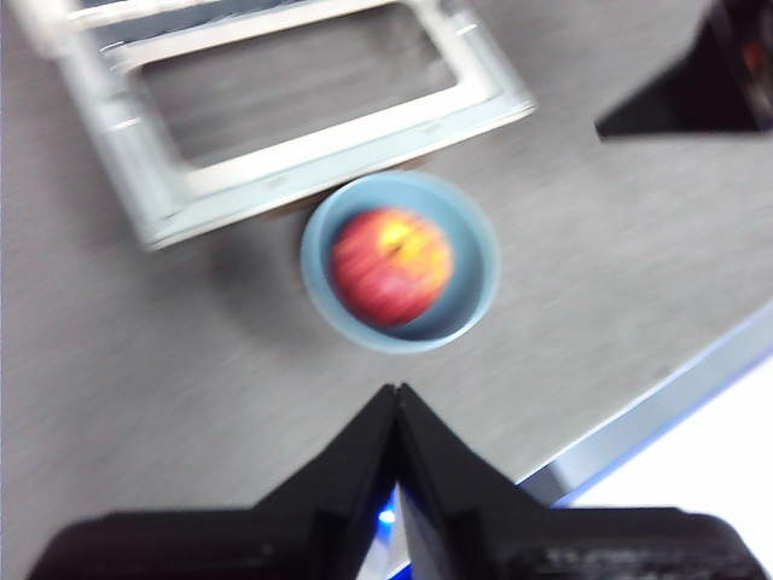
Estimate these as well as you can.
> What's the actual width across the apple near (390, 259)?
I'd estimate 7.6 centimetres.
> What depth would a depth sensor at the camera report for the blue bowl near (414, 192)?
I'd estimate 37.1 centimetres.
